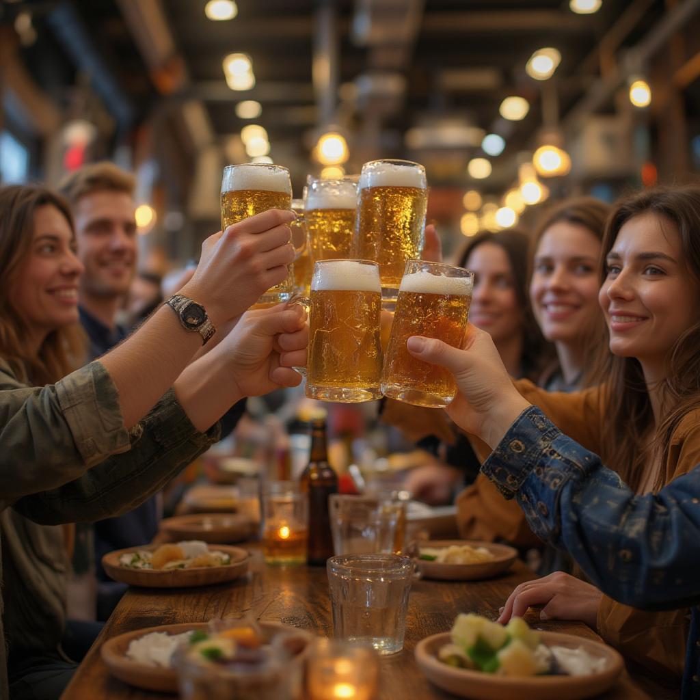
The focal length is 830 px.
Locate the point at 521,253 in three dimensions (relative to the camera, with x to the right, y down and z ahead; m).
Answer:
(0.68, -0.38, 3.28)

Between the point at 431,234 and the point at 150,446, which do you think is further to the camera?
the point at 431,234

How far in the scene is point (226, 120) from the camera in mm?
12125

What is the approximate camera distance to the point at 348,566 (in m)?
1.32

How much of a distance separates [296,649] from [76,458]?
1.70ft

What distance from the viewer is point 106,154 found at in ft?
31.0

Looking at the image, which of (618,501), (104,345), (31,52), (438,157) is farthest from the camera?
(438,157)

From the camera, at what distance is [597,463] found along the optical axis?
127 cm

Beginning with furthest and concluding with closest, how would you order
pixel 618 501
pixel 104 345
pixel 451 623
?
pixel 104 345 > pixel 451 623 > pixel 618 501

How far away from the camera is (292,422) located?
5719mm

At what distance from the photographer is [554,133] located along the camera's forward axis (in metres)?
7.25

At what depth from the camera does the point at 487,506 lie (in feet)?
7.72

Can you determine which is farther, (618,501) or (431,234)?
(431,234)

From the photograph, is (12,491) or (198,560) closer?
(12,491)

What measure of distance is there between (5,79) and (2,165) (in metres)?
0.70

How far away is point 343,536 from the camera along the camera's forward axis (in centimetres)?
186

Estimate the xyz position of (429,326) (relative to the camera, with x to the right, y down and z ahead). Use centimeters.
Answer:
(14, -4, 142)

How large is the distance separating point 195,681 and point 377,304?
79 cm

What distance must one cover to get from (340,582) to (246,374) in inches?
23.3

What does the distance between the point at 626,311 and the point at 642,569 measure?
26.1 inches

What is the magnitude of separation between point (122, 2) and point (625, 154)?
587 centimetres

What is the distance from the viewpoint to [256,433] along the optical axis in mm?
4926

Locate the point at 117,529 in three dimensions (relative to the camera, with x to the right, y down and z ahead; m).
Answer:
(-0.74, 0.57, 2.64)
